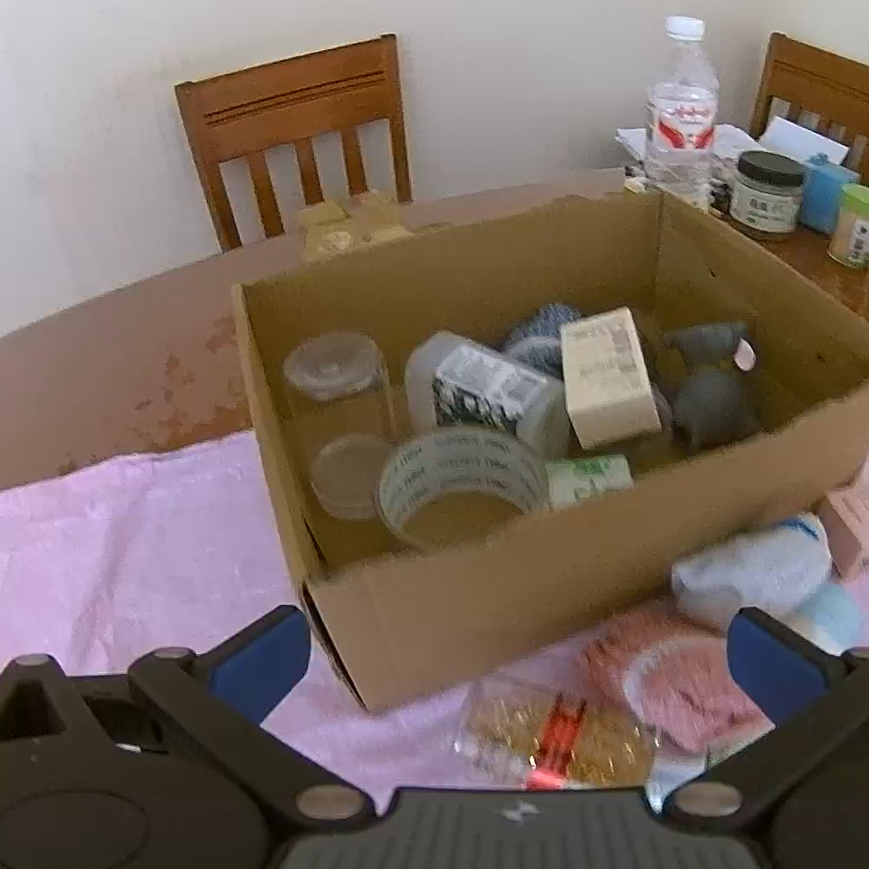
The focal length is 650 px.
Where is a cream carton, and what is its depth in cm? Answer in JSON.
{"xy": [603, 380], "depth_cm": 30.8}
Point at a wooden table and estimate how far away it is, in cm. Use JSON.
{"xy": [96, 364], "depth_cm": 46.7}
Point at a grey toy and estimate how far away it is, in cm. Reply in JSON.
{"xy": [712, 388], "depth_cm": 35.5}
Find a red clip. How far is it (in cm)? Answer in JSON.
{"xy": [562, 739], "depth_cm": 21.4}
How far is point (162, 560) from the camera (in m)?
0.32
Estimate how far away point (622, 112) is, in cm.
122.7
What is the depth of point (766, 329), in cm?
36.6
